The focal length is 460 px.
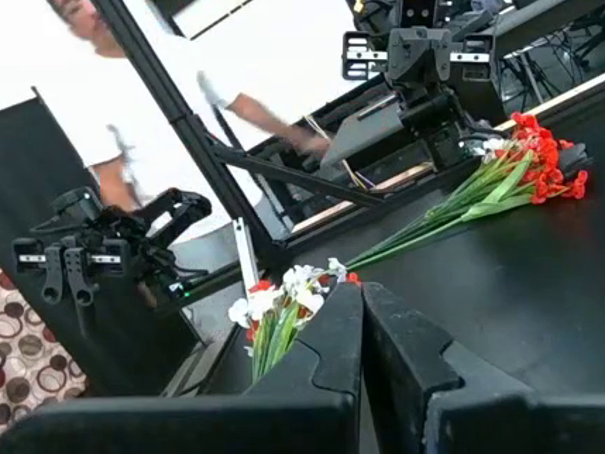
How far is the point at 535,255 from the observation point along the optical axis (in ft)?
1.390

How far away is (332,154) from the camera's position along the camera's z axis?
1164 millimetres

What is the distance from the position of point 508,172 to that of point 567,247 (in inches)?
6.22

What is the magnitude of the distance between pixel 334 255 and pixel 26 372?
1.997 metres

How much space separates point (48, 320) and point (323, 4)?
2.594 meters

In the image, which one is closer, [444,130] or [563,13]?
[444,130]

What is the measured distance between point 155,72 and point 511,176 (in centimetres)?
56.4

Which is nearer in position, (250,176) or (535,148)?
(535,148)

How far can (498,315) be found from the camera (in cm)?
37.9

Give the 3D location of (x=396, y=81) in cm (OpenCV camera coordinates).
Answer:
(11.2, -17.2, 53.4)

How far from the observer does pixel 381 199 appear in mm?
772

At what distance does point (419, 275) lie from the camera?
1.678ft

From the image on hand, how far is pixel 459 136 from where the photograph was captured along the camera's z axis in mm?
708

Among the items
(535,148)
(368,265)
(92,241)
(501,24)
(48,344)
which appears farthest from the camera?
(48,344)

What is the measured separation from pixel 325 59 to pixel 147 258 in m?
2.761

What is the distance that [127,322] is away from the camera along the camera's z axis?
8.344 ft

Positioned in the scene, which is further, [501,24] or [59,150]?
[59,150]

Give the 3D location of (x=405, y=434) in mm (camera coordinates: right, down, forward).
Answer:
(16, 32, 70)

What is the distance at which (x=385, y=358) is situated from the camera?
7.9cm

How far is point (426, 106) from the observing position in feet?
2.222

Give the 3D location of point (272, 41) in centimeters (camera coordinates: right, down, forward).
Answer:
(-21.7, -138.6, 341.4)

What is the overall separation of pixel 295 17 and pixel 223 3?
0.651 m

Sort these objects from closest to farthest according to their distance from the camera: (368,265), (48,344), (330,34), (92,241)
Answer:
(368,265) → (92,241) → (48,344) → (330,34)
